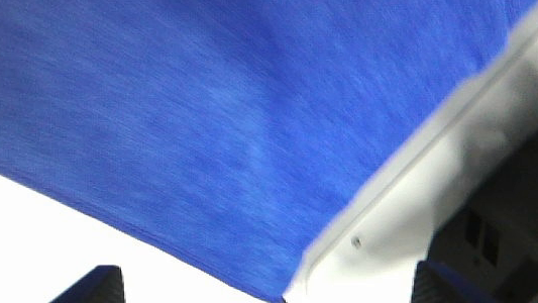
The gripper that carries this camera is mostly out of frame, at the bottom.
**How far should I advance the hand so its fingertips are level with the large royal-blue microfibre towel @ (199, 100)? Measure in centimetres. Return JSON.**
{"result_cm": 8.5}

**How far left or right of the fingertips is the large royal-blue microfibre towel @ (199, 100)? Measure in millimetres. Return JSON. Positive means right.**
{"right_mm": -25}

